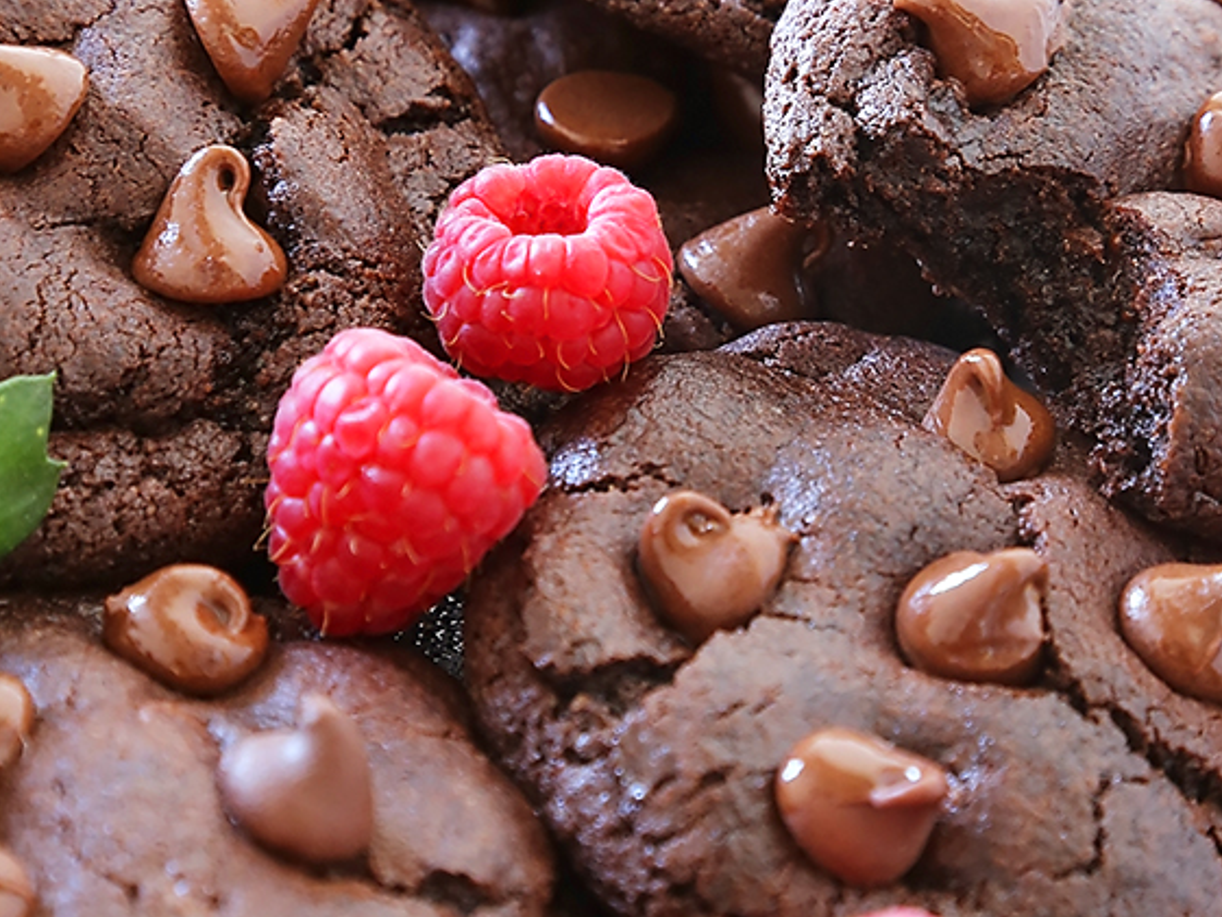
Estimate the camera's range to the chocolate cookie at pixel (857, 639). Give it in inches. 10.8 inches
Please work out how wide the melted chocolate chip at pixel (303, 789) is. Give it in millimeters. 10 millimeters
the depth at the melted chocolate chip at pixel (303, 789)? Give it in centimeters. 25.7 centimeters
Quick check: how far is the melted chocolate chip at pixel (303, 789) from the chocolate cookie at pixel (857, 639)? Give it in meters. 0.044 meters
